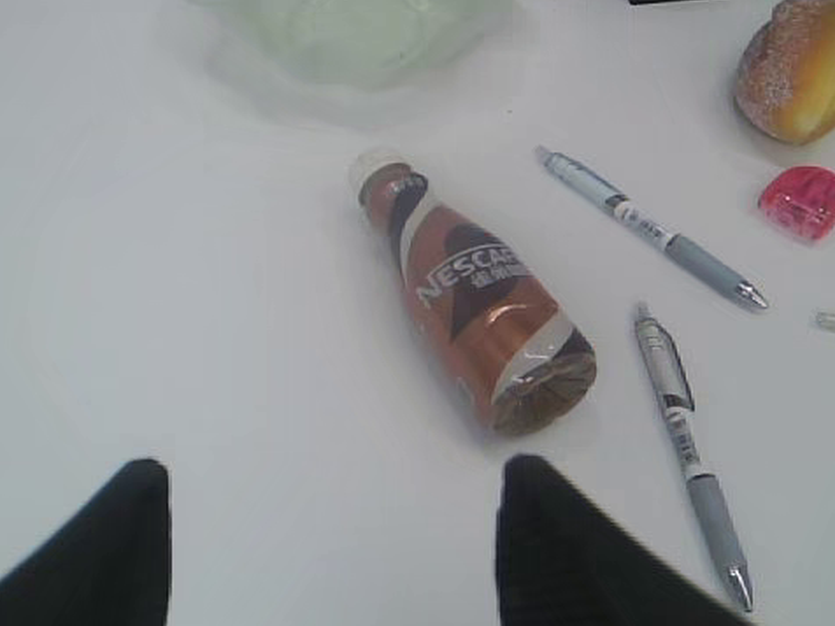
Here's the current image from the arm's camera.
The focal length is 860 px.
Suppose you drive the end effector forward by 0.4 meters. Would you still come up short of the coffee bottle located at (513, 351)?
Nope.
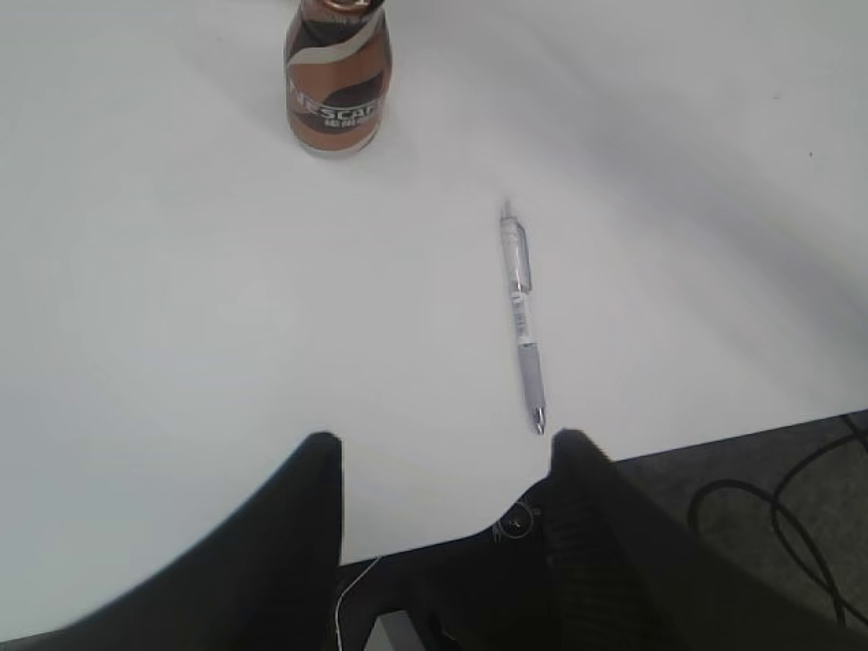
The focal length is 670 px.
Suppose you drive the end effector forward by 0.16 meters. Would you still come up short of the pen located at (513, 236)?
Yep.
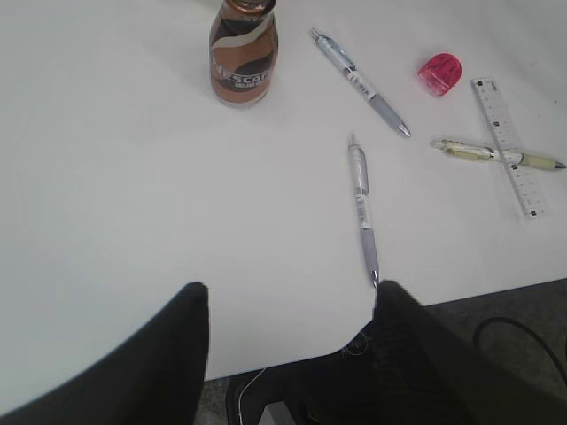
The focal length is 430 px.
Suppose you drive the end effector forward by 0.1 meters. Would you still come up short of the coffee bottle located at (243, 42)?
Yep.
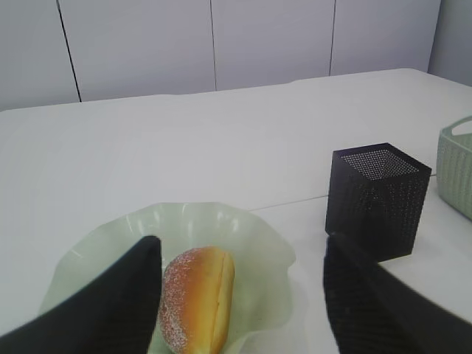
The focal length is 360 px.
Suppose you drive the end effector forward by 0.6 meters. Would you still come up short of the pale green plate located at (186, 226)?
Nope.
